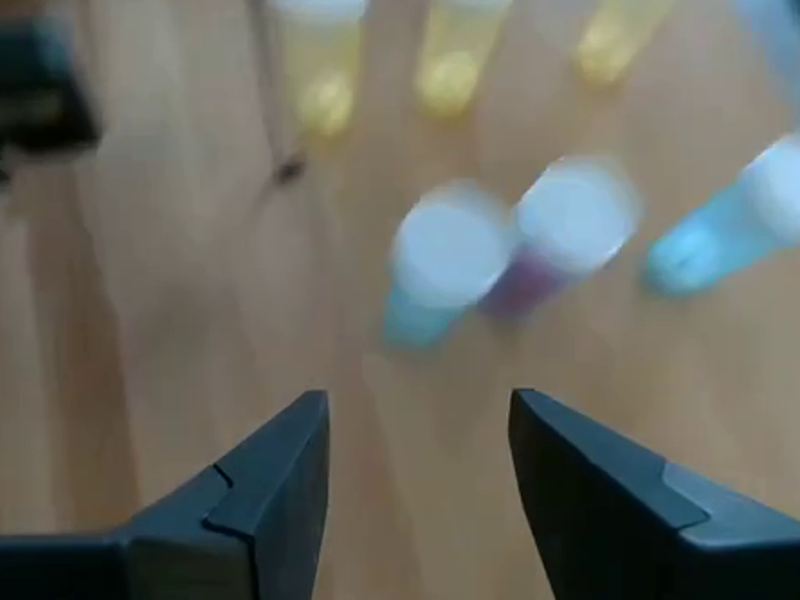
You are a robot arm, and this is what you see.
Q1. If the blue bottle at column 788, row 202 is the target, is a rightward correction in the camera view the wrong move?
[A] no
[B] yes
A1. [A] no

Q2. In the camera view, does sliding the white cap at column 581, row 209 away from the blue bottle at column 788, row 202 mean moving it left or right?
[A] right
[B] left
A2. [B] left

